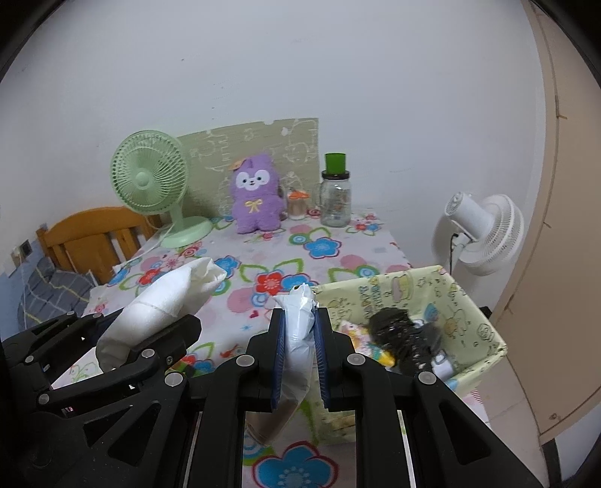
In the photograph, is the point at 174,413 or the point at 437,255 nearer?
the point at 174,413

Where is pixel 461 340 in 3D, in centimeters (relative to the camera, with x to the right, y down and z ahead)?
(19.4, 9.9, 21.3)

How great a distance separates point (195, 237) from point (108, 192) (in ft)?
1.592

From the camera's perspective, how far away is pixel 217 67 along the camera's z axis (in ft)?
1.531

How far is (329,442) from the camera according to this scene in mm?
187

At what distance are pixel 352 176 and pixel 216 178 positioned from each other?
423 mm

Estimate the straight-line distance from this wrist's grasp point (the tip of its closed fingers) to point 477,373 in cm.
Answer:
17.2

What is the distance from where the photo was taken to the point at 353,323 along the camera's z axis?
0.926 feet

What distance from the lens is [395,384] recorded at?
0.068 m

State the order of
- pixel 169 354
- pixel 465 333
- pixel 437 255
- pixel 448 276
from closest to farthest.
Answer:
pixel 169 354, pixel 465 333, pixel 448 276, pixel 437 255

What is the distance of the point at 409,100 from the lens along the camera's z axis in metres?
0.521

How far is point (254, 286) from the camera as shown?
0.419 meters

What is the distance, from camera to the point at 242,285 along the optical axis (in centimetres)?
42.1

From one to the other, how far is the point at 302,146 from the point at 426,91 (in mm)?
450

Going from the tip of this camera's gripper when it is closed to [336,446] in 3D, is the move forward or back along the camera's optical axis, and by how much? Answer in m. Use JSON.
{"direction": "forward", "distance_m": 0.052}

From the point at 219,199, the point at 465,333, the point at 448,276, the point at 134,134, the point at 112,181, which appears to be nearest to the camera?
the point at 465,333

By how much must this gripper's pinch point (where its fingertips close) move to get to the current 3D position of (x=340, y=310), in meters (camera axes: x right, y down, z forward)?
(0.050, 0.027, 0.142)

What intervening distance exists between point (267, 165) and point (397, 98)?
44.7 centimetres

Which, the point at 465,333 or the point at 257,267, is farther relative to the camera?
the point at 257,267

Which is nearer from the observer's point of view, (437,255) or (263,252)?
(263,252)

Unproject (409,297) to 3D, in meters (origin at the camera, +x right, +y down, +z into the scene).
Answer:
(0.147, 0.053, 0.279)

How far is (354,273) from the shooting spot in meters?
0.431

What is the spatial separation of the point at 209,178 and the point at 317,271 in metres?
0.470

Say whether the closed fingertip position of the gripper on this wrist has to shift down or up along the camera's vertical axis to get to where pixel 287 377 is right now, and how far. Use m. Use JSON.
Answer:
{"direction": "down", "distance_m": 0.025}

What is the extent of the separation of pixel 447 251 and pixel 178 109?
3.606 feet

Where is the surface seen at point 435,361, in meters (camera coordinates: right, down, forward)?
(0.158, 0.120, 0.214)
